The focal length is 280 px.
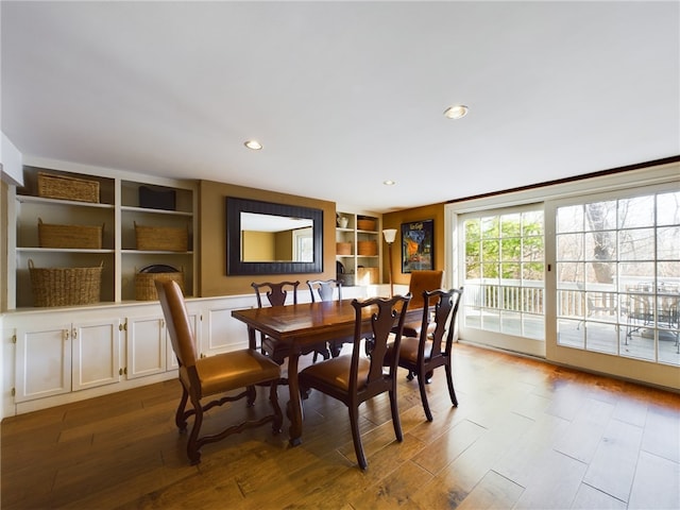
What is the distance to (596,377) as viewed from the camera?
9.71ft

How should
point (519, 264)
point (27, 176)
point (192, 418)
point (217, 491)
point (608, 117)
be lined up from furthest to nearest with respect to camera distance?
point (519, 264)
point (27, 176)
point (192, 418)
point (608, 117)
point (217, 491)

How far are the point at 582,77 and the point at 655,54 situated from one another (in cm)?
25

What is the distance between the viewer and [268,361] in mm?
2035

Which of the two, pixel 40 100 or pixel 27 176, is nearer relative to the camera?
pixel 40 100

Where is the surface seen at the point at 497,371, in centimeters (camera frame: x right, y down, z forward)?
(176, 130, 312)

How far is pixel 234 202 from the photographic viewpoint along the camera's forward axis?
3.46 metres

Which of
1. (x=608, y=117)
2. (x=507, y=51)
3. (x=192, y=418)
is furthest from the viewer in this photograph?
(x=192, y=418)

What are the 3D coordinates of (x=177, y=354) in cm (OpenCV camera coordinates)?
(-102, 63, 177)

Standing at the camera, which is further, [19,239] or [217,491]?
[19,239]

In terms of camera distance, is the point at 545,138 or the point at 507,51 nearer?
the point at 507,51

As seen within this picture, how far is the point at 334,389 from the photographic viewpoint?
6.06ft

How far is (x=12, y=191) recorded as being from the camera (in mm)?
2434

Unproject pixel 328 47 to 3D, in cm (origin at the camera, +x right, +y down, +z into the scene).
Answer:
(-5, -92, 124)

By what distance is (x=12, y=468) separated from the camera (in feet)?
5.51

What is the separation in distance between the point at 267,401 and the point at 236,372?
0.81m

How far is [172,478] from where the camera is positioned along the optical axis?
5.20ft

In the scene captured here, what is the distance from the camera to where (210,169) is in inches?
115

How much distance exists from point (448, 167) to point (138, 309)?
11.2 feet

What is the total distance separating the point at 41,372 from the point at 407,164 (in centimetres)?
371

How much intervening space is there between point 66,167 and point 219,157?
4.82 feet

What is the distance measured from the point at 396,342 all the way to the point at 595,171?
2899 mm

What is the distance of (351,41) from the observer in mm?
1210
